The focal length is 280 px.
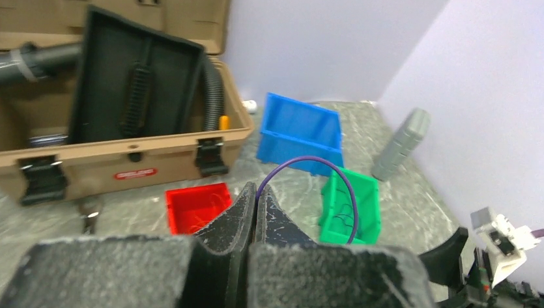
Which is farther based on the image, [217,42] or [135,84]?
[217,42]

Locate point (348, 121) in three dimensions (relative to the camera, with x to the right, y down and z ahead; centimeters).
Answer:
(25.7, -10.9, 94.9)

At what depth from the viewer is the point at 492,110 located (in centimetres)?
72.4

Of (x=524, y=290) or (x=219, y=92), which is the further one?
(x=219, y=92)

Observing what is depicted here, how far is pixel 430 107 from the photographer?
0.879m

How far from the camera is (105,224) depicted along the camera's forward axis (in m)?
0.538

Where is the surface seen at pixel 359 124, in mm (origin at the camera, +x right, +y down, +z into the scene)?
(299, -99, 956)

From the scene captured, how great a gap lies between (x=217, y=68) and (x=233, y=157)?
222 mm

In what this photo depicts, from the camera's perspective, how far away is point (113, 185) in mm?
554

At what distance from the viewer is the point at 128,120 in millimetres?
535

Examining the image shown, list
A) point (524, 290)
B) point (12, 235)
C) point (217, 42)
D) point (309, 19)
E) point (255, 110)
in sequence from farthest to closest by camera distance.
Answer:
point (255, 110) > point (309, 19) > point (217, 42) > point (12, 235) > point (524, 290)

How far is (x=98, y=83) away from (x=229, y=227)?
1.818 feet

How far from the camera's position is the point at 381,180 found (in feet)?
2.658

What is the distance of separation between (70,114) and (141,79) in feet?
0.447

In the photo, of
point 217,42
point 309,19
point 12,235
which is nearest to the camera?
point 12,235

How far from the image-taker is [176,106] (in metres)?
0.602

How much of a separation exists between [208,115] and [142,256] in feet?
2.036

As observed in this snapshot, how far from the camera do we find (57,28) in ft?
1.735

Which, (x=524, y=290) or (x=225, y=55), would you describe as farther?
(x=225, y=55)

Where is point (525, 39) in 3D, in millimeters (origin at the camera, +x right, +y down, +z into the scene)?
(589, -266, 649)

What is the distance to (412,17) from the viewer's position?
80.3 cm

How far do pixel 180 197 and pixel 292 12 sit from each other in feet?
1.647

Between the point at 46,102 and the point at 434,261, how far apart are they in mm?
760
